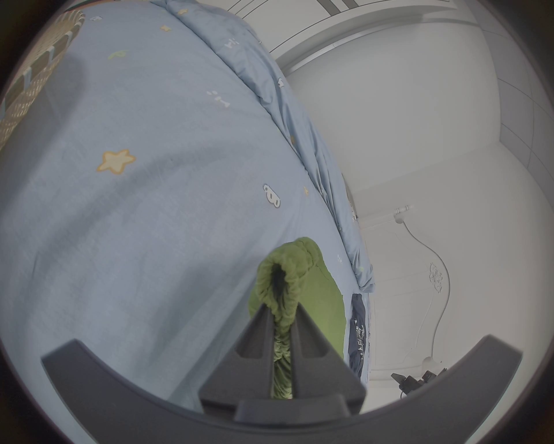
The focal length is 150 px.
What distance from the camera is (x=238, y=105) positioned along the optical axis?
279mm

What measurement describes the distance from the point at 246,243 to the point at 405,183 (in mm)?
1937

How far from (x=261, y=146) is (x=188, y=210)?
0.754ft

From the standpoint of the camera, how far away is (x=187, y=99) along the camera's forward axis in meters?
0.167

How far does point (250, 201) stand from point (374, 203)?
1723mm

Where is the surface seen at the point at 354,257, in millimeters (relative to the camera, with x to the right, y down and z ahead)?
(381, 168, 669)

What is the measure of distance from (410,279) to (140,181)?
4.707 ft

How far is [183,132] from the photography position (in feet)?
0.511

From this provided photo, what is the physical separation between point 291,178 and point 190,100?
0.283m

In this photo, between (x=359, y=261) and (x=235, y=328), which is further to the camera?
(x=359, y=261)

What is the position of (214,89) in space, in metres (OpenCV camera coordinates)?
(-0.125, -0.265, 0.224)

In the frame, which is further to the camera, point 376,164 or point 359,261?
point 376,164

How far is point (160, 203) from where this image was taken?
119 mm

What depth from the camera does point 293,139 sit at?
0.460m

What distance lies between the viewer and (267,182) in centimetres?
28.3

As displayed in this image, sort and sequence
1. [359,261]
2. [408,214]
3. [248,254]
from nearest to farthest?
[248,254] → [359,261] → [408,214]

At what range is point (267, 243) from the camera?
0.231 meters

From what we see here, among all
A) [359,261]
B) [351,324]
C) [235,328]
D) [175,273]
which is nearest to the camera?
[175,273]

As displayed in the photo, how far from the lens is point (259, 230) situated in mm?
226

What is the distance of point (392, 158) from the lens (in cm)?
134.2

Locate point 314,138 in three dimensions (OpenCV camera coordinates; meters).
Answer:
(0.137, -0.306, 0.493)

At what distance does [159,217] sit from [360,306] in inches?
28.15

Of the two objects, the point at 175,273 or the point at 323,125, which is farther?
the point at 323,125
